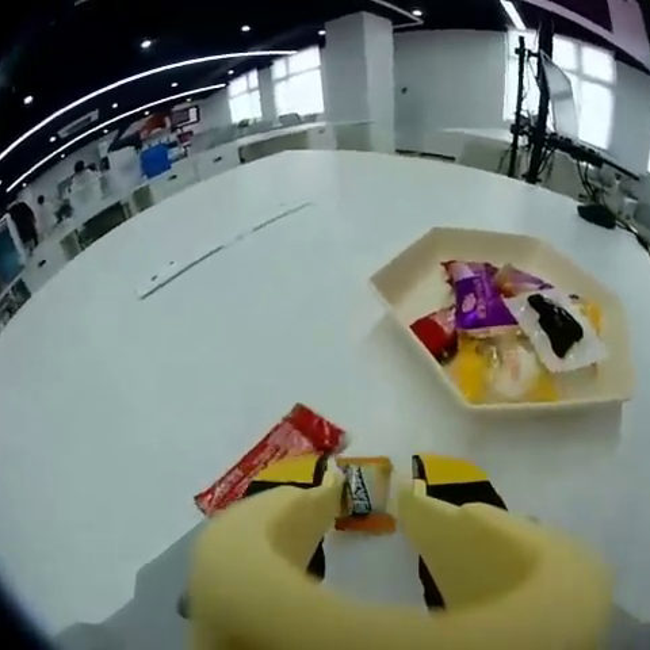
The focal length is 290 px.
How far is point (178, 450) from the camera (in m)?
0.138
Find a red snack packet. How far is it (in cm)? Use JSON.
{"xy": [435, 328], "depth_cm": 18.1}
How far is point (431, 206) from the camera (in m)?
0.388
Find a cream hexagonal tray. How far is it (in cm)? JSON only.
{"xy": [412, 285], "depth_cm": 22.9}
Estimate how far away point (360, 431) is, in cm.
15.1
